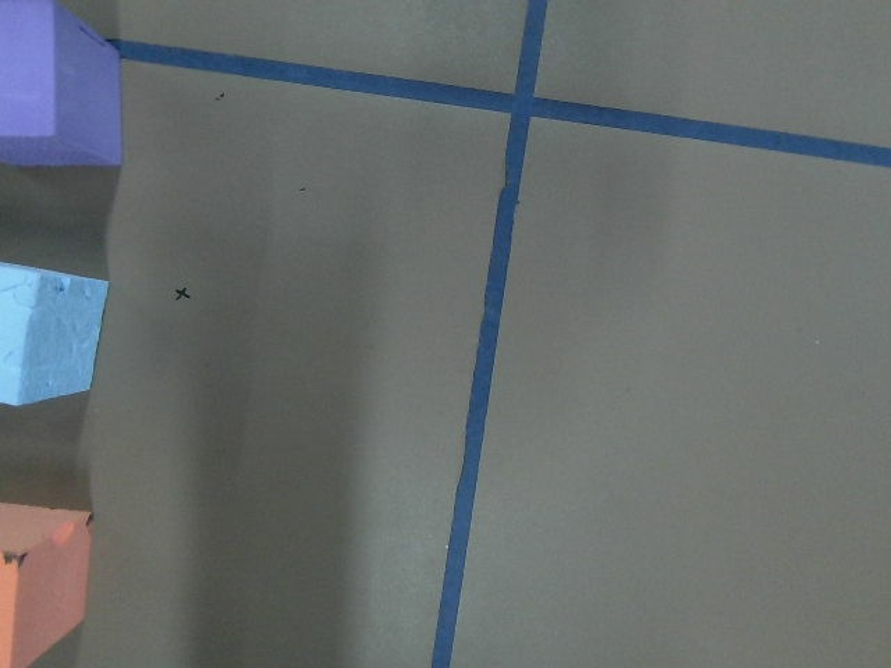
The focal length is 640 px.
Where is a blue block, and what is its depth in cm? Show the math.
Location: (43, 334)
Opposite edges: (54, 272), (54, 398)
Size in pixels = 398 - 272 = 126 px
Real size ~ 6.2 cm
Distance = focal length * real size / size in pixels = 640 * 6.2 / 126 = 31.5 cm
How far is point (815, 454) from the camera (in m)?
0.352
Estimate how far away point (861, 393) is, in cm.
35.1
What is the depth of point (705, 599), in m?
0.355
